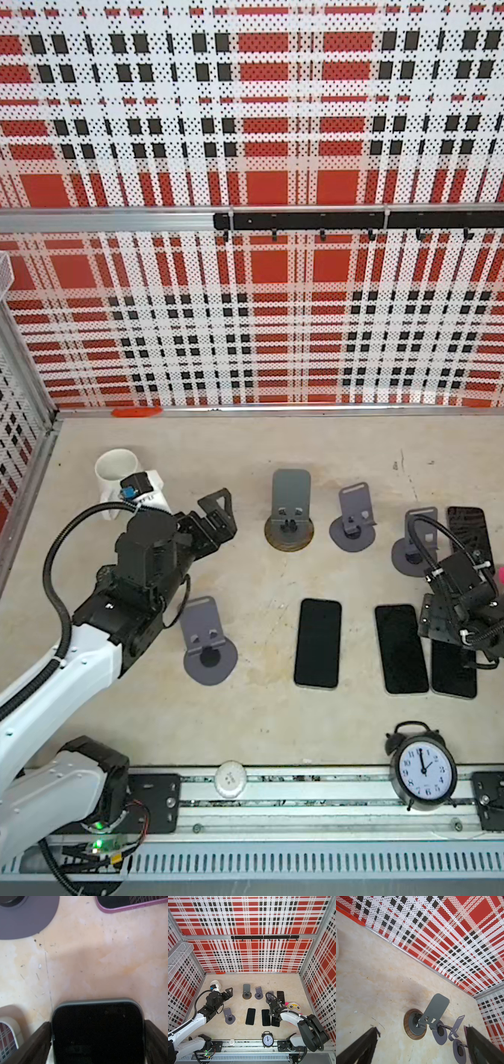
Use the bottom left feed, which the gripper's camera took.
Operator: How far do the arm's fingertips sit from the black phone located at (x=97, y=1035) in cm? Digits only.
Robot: 0.4
